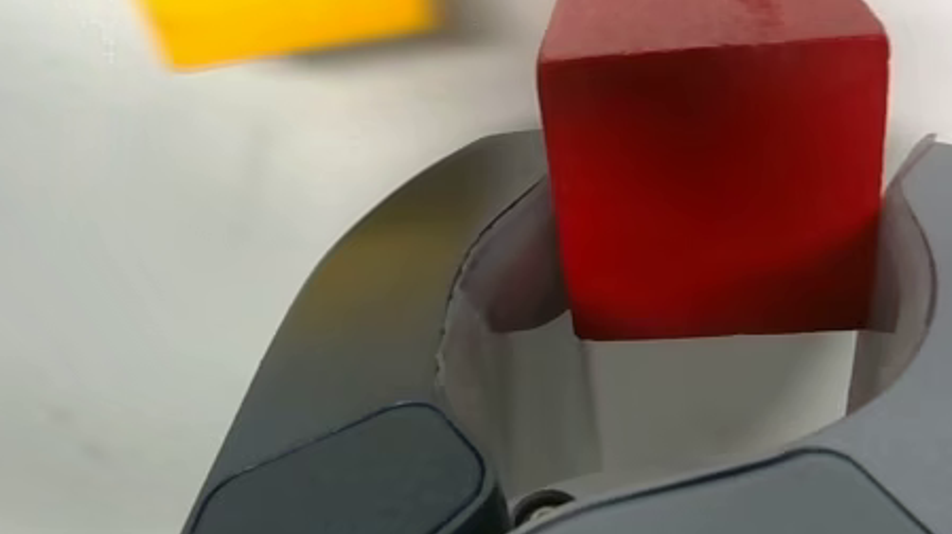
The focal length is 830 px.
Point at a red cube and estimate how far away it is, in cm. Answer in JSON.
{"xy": [713, 153], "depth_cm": 9.5}
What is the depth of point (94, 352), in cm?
19.4
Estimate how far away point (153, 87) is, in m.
0.162
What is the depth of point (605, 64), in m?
0.091
